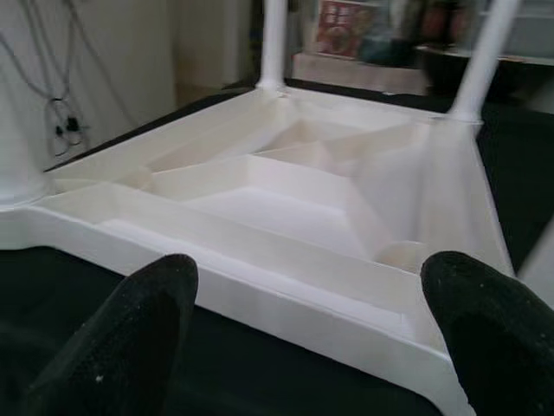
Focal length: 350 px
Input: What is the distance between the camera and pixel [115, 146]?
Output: The distance from the camera to pixel [115, 146] is 27.7 cm.
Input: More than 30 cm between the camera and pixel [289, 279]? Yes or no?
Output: No
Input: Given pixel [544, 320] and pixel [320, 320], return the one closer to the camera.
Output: Comparing pixel [544, 320] with pixel [320, 320], the nearer to the camera is pixel [544, 320].
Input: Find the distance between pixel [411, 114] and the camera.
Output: The depth of pixel [411, 114] is 46.8 cm.
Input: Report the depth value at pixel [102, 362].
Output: In camera coordinates, pixel [102, 362] has a depth of 6.0 cm.
